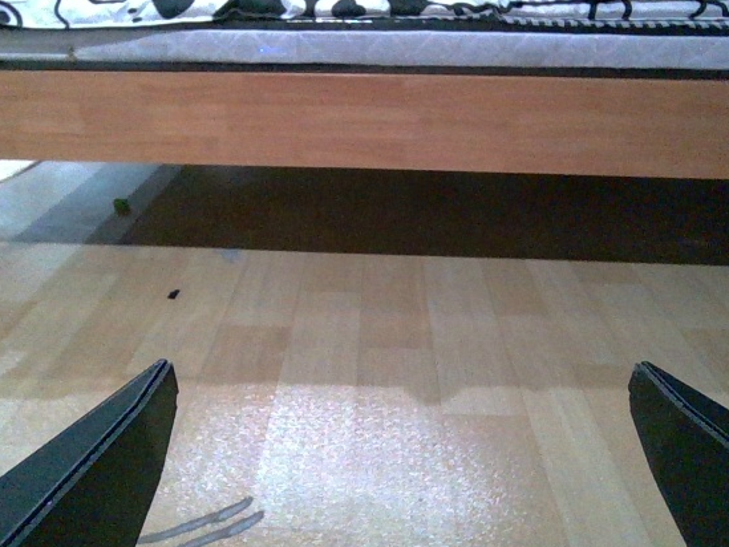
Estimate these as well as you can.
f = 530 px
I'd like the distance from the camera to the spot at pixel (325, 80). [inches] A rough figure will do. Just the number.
35

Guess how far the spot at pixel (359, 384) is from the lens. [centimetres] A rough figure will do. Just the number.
87

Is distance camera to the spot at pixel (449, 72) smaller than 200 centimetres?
yes

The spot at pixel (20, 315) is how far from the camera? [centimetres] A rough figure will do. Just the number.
100

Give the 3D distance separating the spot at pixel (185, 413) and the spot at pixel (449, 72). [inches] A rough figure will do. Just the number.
28

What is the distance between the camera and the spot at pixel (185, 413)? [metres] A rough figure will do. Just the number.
0.81

